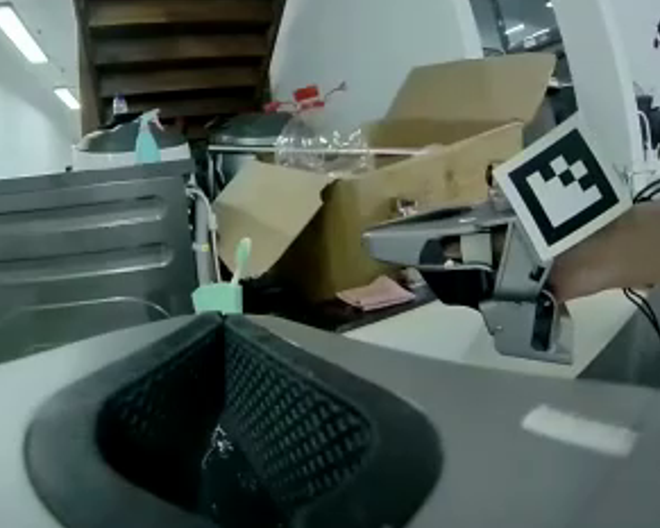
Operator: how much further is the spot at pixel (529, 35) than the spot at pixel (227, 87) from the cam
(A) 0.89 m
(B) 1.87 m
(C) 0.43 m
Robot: (B) 1.87 m
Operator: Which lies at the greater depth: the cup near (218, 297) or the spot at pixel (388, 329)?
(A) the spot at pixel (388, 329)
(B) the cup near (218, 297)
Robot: (A) the spot at pixel (388, 329)
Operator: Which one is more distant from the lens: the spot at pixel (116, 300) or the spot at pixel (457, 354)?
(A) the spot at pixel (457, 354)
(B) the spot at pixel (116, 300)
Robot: (B) the spot at pixel (116, 300)
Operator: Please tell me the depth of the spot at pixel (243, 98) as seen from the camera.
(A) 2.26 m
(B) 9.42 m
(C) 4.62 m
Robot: (A) 2.26 m
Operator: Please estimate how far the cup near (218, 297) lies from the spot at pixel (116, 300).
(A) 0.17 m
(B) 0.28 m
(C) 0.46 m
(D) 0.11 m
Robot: (B) 0.28 m
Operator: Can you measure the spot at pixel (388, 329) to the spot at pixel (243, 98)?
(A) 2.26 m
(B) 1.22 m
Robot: (A) 2.26 m
